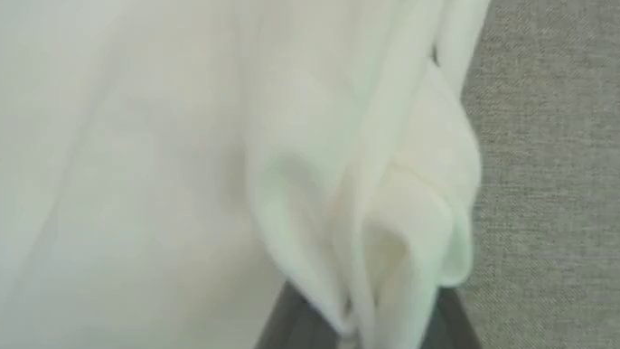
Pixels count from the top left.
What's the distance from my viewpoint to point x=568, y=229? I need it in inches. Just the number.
5.1
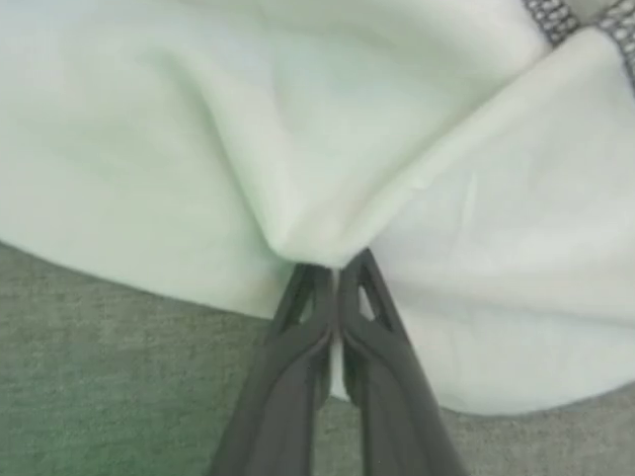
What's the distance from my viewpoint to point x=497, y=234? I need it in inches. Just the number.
4.5
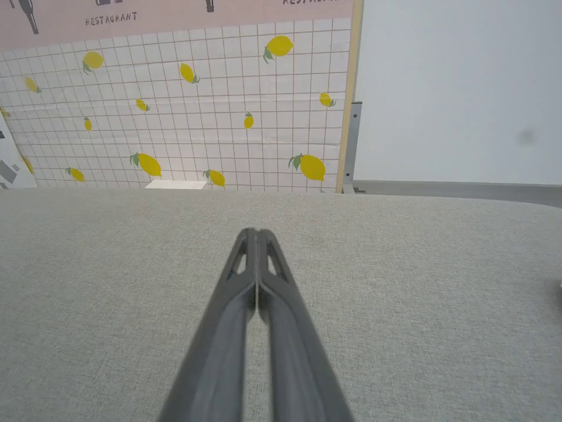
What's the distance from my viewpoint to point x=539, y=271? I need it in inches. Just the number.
12.3
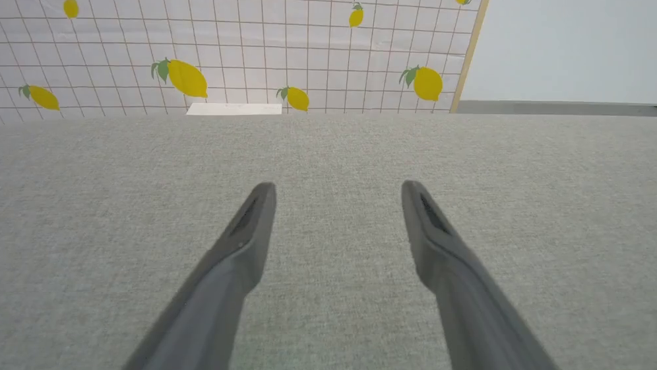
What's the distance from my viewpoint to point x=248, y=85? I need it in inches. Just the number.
30.2
